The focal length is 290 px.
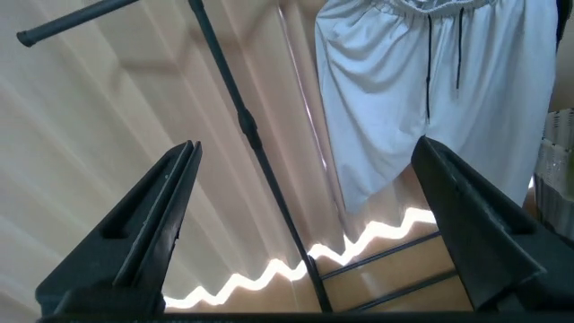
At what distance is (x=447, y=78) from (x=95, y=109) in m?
0.841

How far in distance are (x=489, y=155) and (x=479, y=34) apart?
24.5cm

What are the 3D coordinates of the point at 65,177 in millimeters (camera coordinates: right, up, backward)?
(-632, -44, -857)

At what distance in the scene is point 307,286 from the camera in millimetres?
1246

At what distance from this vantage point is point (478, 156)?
0.621 metres

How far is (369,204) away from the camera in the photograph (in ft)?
4.027

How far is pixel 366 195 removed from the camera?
105.6 centimetres

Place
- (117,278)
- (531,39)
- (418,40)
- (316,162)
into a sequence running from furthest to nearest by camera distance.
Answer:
(316,162) → (418,40) → (531,39) → (117,278)

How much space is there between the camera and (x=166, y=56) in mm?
730

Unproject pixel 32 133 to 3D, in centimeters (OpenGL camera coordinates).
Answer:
(-64.6, 7.5, -76.4)

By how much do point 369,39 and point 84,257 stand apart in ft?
2.246

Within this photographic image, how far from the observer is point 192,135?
33.72 inches

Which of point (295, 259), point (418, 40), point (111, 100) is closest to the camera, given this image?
point (418, 40)

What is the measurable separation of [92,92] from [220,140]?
350 mm

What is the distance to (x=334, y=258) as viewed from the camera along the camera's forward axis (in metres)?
1.267

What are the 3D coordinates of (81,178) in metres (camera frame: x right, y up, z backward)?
(-0.595, -0.050, -0.872)

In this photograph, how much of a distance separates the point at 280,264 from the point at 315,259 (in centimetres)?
16.6

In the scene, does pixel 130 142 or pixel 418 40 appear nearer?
pixel 418 40

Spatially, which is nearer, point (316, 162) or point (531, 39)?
point (531, 39)

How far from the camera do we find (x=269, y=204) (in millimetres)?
1048

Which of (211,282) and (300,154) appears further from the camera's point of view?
(211,282)

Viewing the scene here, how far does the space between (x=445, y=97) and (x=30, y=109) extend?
96.7 cm

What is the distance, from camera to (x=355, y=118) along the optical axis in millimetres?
842
